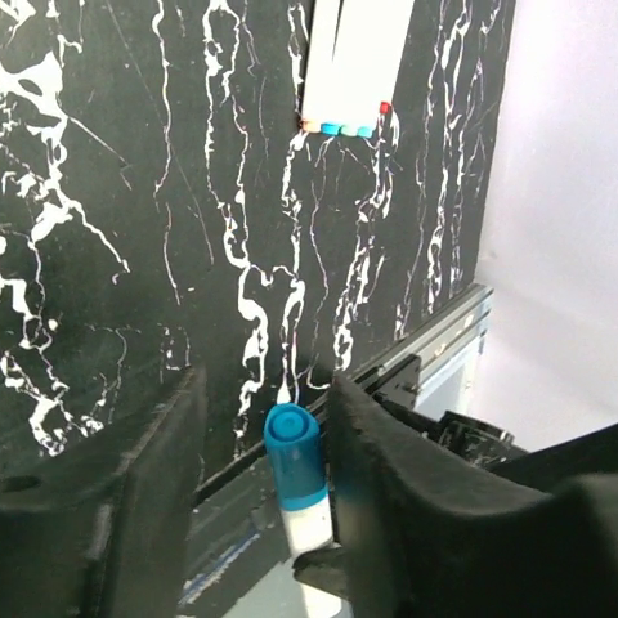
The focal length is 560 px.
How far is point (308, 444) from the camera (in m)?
0.124
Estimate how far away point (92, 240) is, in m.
0.240
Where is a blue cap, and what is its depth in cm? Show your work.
Location: (292, 431)
Edge pixels: (270, 461), (320, 449)
Size in pixels = √((320 − 270)² + (461 − 449)²) = 51 px
True size ≈ 1.2 cm
Depth = focal length × true size / size in pixels = 560 × 1.2 / 51 = 13.2 cm
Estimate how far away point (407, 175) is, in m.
0.445
